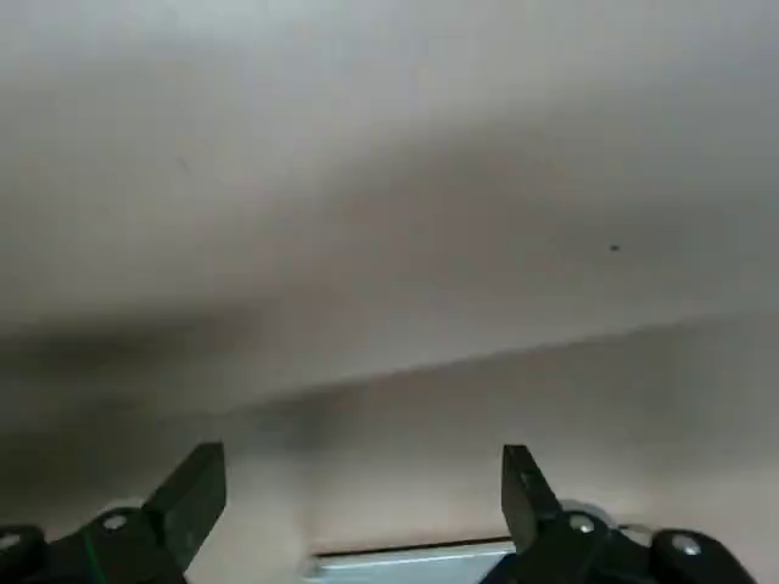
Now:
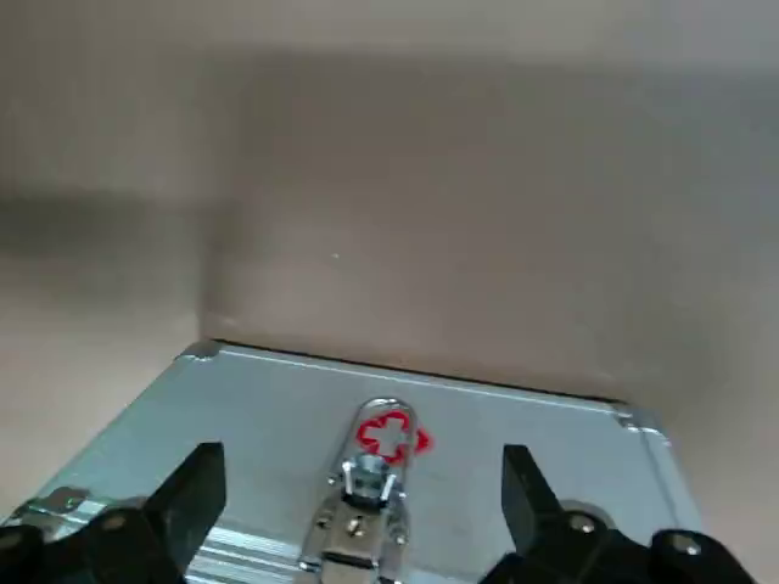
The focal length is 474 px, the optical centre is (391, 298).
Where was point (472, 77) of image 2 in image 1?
[435, 375]
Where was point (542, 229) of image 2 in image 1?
[512, 443]
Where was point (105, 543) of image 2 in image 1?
on the gripper
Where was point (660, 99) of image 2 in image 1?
[557, 361]
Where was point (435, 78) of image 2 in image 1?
[412, 380]
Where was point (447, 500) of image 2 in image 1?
out of view
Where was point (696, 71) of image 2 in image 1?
[573, 344]
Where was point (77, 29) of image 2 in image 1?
[174, 401]
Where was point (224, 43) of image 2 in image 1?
[271, 389]
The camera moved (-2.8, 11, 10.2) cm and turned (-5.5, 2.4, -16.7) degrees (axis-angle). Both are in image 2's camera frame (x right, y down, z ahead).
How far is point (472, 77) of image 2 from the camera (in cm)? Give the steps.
In image 1: (435, 375)
Lens distortion: small
Without the rotation = (435, 375) rotated by (5.5, -2.4, 16.7) degrees = (398, 336)
Disparity in y = 336 - 77 = 259 px
Pixels from centre = 336 - 298 = 38 px
Depth = (focal length * move down - pixels from centre * move ahead) / disparity = (474 * 11 - 38 * 10.2) / 259 = (5214 - 387.6) / 259 = 4826.4 / 259 = 18.6 cm
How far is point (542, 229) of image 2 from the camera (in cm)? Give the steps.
In image 1: (512, 443)
Lens distortion: small
Without the rotation = (512, 443) rotated by (5.5, -2.4, 16.7) degrees = (450, 419)
Disparity in y = 419 - 229 = 190 px
Pixels from centre = 419 - 298 = 121 px
Depth = (focal length * move down - pixels from centre * move ahead) / disparity = (474 * 11 - 121 * 10.2) / 190 = (5214 - 1234.2) / 190 = 3979.8 / 190 = 20.9 cm
